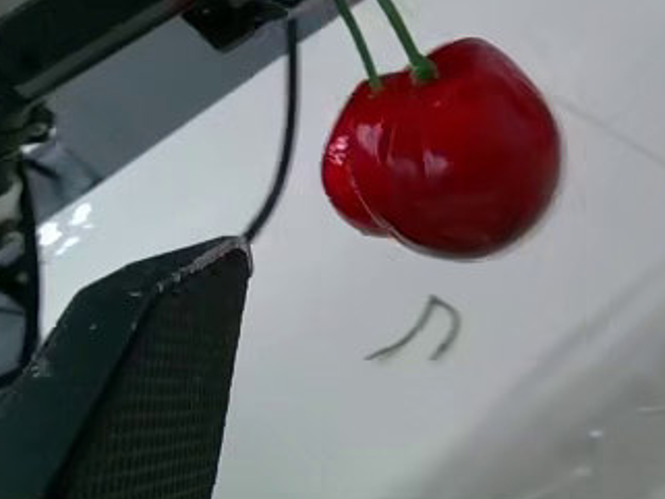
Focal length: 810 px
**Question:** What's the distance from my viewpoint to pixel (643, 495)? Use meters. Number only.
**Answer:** 0.306

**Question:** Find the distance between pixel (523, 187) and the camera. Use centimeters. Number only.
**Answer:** 12.0

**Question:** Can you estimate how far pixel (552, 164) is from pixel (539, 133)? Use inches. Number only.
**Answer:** 0.2

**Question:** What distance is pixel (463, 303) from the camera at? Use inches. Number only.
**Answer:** 16.7

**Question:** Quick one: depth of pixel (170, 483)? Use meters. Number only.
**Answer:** 0.077

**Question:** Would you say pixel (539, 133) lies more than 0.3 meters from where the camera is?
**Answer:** no

